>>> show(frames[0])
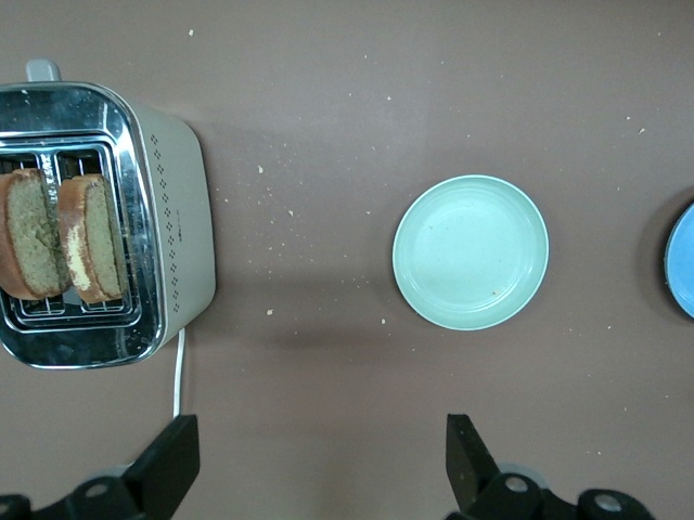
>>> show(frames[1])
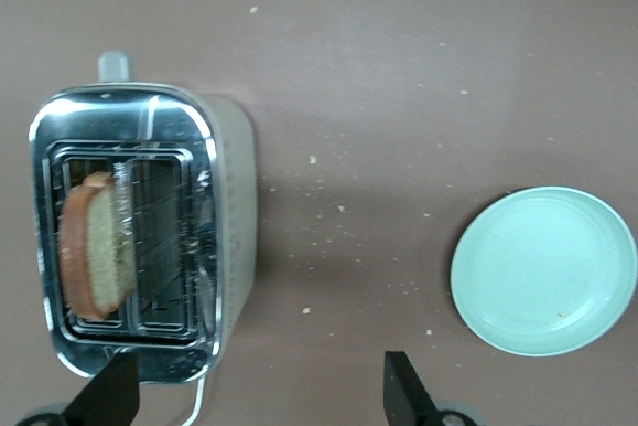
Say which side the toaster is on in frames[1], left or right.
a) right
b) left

b)

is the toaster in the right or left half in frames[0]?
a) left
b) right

a)

